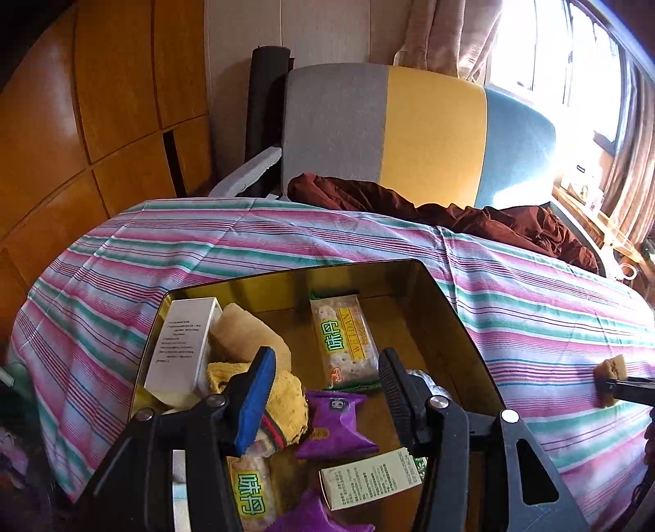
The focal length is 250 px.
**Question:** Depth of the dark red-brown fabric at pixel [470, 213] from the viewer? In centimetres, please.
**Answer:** 39.5 centimetres

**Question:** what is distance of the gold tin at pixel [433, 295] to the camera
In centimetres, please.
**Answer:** 22.8 centimetres

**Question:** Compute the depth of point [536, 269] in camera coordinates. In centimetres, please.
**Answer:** 33.6 centimetres

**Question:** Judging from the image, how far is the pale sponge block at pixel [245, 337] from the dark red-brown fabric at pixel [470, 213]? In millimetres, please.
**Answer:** 428 millimetres

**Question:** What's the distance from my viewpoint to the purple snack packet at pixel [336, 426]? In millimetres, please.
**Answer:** 150 millimetres

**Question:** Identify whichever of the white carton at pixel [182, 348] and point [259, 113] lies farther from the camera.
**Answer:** Point [259, 113]

